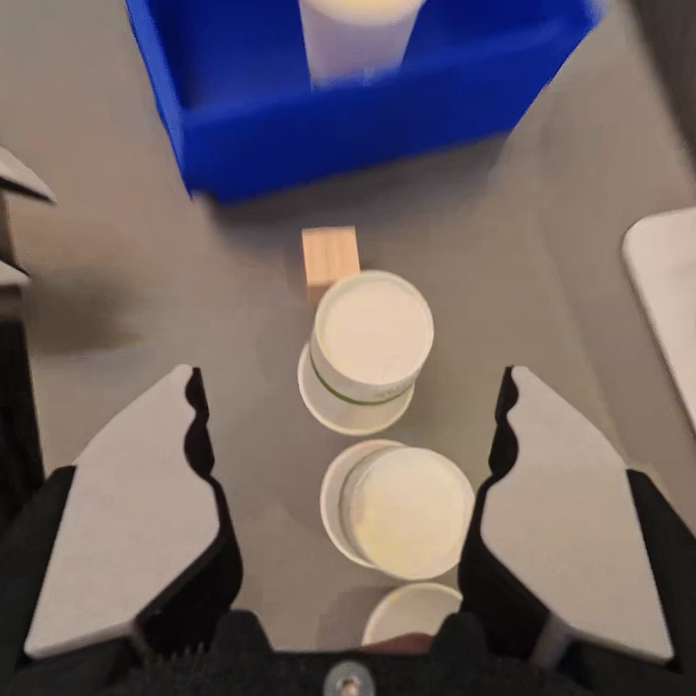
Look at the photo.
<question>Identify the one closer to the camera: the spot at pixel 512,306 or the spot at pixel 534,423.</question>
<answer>The spot at pixel 534,423 is in front.</answer>
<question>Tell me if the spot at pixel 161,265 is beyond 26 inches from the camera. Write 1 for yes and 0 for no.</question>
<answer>0</answer>
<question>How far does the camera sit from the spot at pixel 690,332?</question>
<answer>Roughly 14 inches from the viewpoint.</answer>
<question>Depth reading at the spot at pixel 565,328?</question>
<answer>It's 14 inches away.</answer>
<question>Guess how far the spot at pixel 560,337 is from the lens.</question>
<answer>Roughly 14 inches from the viewpoint.</answer>
